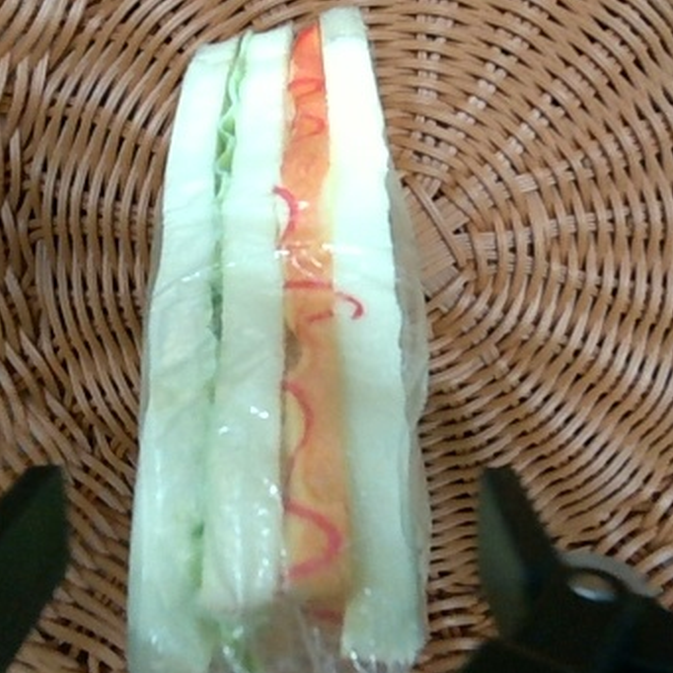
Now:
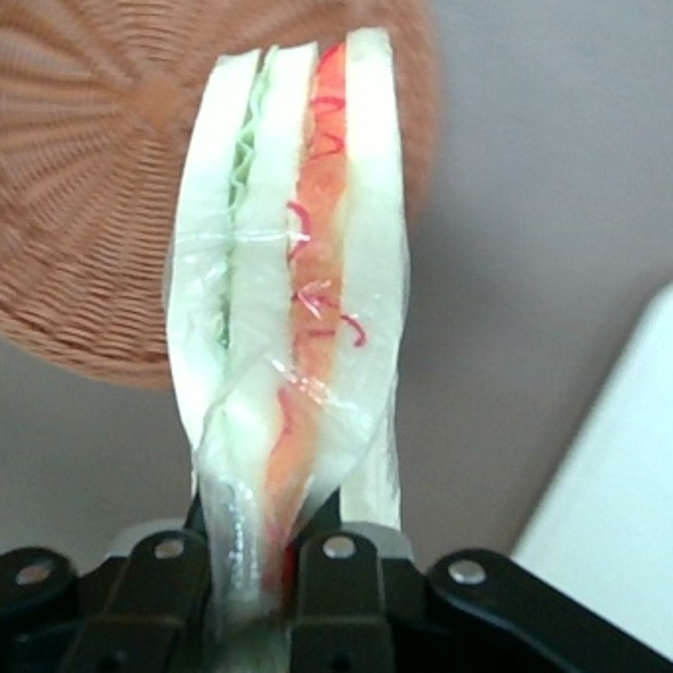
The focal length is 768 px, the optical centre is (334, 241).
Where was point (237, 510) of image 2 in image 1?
moved
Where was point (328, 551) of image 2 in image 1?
on the gripper
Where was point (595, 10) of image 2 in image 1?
out of view
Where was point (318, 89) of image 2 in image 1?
moved
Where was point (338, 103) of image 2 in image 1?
moved
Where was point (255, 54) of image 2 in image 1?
moved
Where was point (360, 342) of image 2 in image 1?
moved
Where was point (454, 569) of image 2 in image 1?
on the gripper
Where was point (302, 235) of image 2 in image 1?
moved
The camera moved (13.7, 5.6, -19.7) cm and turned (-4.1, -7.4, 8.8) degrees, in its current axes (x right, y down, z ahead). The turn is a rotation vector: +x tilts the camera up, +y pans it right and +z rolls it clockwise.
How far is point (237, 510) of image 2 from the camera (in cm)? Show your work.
Match in image 1: it moved, so can't triangulate
Depth ≈ 13.0 cm
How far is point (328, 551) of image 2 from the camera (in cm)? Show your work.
Match in image 1: it moves with the camera, so can't triangulate
Depth ≈ 11.5 cm
